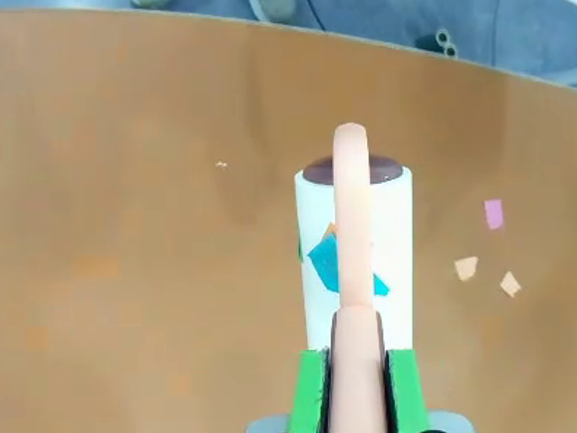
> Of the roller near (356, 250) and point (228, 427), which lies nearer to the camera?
the roller near (356, 250)
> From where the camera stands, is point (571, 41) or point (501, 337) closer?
point (501, 337)
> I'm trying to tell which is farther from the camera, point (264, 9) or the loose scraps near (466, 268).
point (264, 9)
